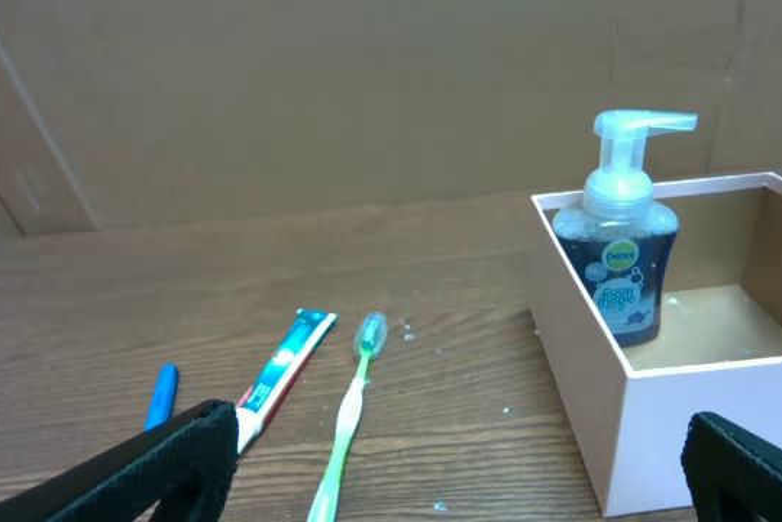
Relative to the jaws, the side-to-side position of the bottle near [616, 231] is 10 centimetres to the right.
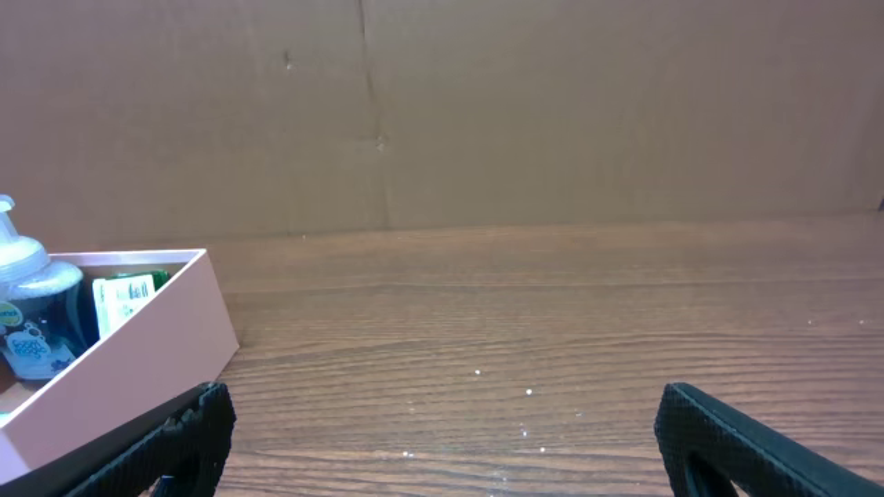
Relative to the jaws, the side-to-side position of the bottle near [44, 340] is 31 centimetres to the left.
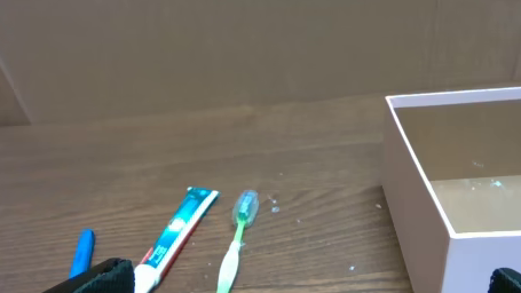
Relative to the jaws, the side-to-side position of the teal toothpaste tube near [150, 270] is 13 centimetres to the left.
